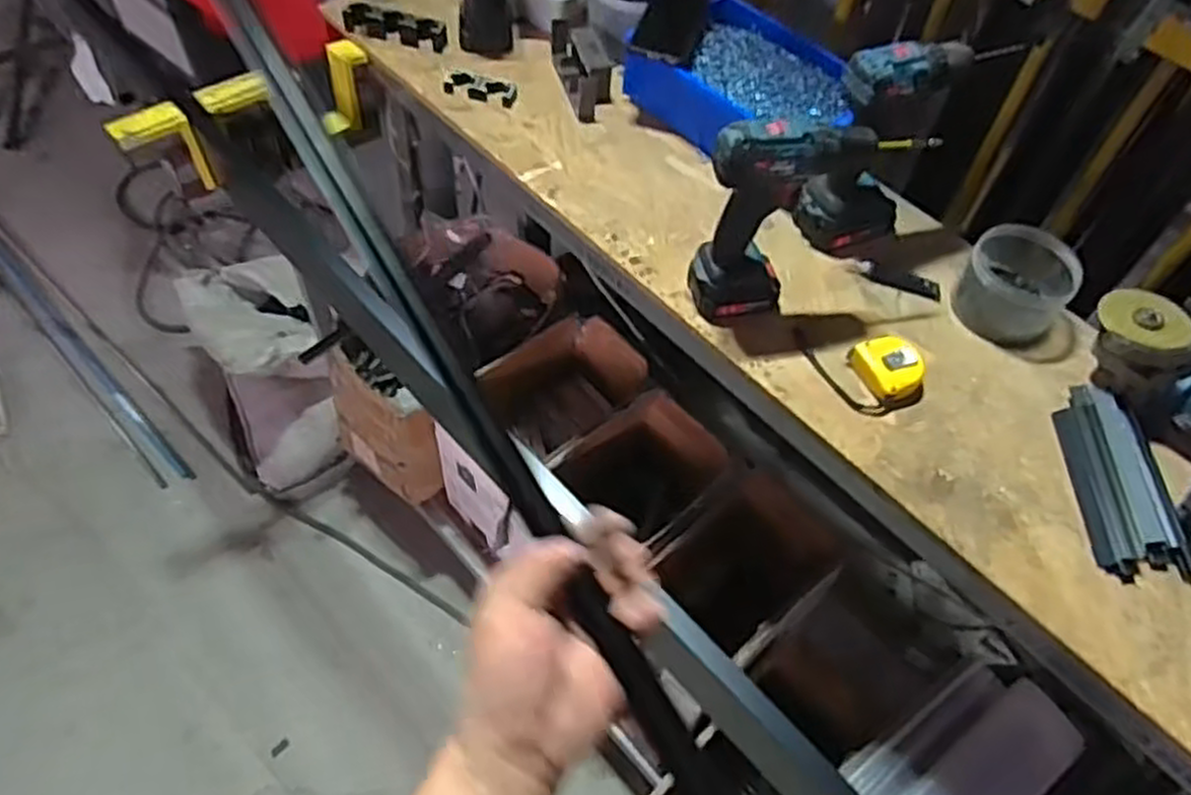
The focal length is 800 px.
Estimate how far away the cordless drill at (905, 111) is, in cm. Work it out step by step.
Edges: (959, 42), (812, 247)
Physical size ≈ 28.2 cm
Size in pixels = √((959 − 812)² + (247 − 42)²) = 252 px
Depth = focal length × physical size ÷ size in pixels = 800 × 28.2 ÷ 252 = 89.5 cm
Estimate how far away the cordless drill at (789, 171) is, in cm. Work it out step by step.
Edges: (907, 136), (718, 325)
Physical size ≈ 27.4 cm
Size in pixels = √((907 − 718)² + (325 − 136)²) = 267 px
Depth = focal length × physical size ÷ size in pixels = 800 × 27.4 ÷ 267 = 82.1 cm
